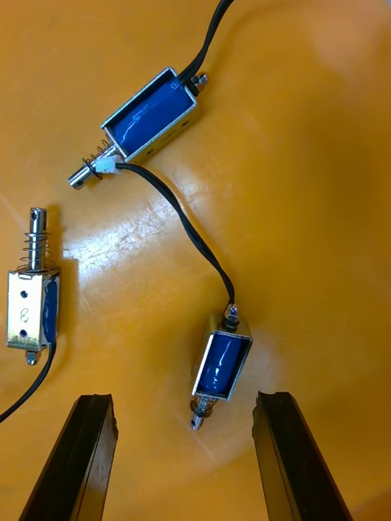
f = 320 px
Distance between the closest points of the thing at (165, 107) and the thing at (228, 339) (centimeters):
5.9 cm
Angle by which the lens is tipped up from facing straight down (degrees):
13°
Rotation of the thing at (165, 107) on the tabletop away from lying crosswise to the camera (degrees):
36°
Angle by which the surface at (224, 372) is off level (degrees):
10°
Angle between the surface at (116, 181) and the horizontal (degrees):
0°
